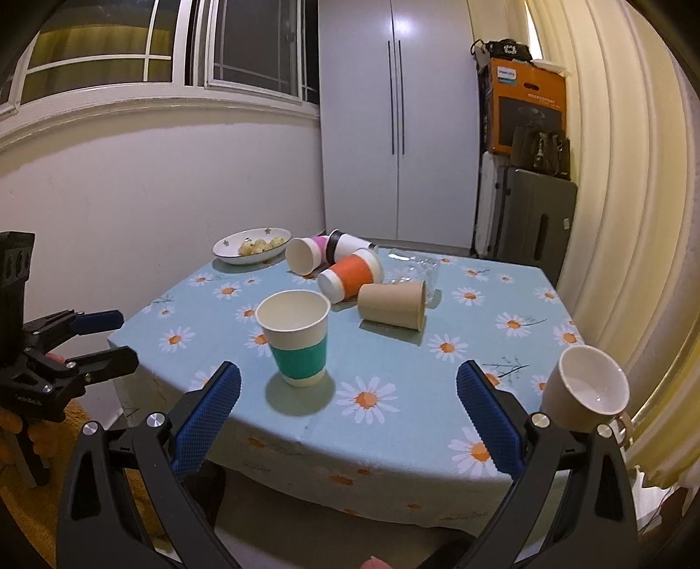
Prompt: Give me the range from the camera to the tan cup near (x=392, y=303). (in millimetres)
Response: About 346mm

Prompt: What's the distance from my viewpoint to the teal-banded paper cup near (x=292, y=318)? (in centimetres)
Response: About 29.4cm

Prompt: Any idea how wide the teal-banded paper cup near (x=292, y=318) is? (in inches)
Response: About 2.4in

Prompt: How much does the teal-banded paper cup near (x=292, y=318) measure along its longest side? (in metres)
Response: About 0.102m

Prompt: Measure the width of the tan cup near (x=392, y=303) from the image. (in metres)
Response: About 0.055m

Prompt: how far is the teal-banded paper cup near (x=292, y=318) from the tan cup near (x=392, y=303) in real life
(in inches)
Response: About 5.2in

